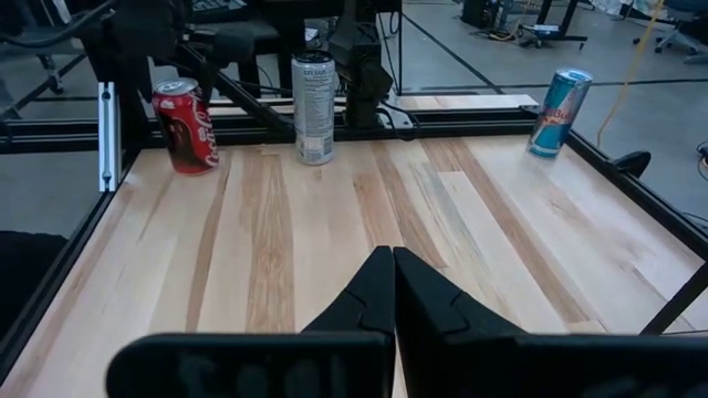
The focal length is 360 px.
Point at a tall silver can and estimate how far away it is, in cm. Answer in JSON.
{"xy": [314, 108], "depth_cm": 49.2}
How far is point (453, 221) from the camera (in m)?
0.464
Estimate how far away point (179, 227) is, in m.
0.435
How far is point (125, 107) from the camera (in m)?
0.519
